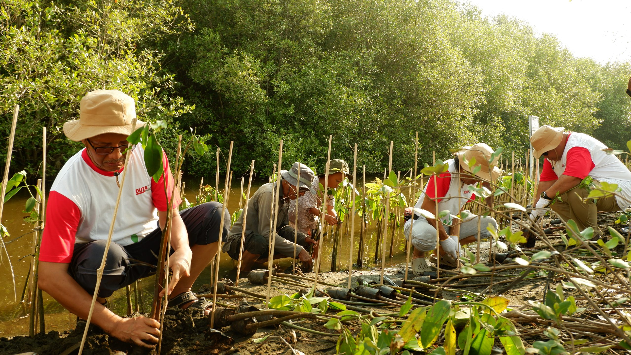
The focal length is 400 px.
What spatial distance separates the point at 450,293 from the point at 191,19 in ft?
36.8

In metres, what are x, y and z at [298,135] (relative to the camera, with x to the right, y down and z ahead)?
(-0.49, -1.21, 11.57)

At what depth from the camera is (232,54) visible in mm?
10805

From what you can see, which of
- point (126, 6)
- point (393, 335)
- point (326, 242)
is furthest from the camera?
point (126, 6)

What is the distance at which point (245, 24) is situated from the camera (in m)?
11.4

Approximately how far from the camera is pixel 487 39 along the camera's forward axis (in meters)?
18.1

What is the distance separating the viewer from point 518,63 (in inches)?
757

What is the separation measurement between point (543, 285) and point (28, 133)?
7.54 meters

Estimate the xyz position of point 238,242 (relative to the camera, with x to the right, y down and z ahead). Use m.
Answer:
(-0.66, 0.56, 3.45)

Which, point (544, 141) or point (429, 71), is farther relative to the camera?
point (429, 71)

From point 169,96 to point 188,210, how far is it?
10100 mm

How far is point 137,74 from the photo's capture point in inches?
288

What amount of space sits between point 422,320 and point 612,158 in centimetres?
339

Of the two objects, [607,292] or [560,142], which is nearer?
[607,292]

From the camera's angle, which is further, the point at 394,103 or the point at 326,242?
the point at 394,103

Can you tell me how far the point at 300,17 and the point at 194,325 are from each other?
37.9 feet

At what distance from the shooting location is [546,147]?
373 cm

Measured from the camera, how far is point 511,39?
71.2 ft

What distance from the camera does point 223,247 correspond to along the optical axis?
3.49m

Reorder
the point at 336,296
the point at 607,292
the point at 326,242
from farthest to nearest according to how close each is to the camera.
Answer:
the point at 326,242 > the point at 336,296 > the point at 607,292

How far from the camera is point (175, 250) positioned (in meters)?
1.95

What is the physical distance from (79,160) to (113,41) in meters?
7.18

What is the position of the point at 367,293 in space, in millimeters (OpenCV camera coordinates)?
(299, 663, 2301)
